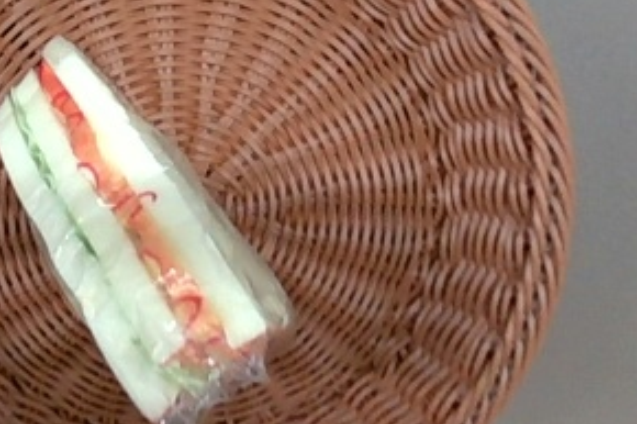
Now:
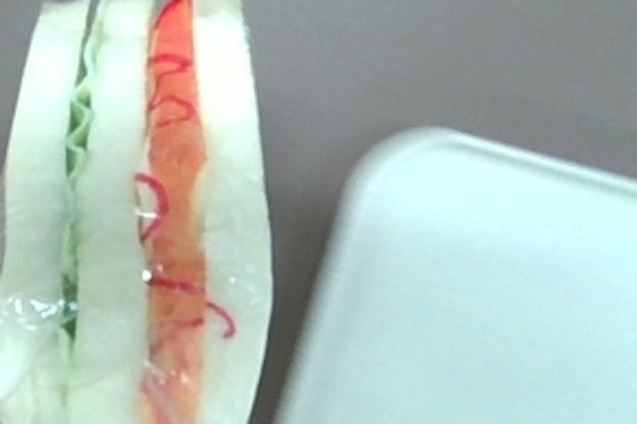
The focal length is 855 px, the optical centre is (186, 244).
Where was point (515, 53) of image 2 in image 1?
out of view
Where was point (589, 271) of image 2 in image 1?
out of view
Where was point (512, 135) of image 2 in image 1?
out of view
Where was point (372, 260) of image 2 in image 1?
out of view
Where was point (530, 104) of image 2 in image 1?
out of view
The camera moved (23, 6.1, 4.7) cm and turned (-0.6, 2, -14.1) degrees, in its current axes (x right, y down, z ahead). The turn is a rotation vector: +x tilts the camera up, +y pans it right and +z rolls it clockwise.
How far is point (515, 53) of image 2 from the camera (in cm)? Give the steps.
Match in image 1: out of view, so can't triangulate
Depth ≈ 32.6 cm
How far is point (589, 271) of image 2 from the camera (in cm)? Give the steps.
Match in image 1: out of view, so can't triangulate
Depth ≈ 34.4 cm
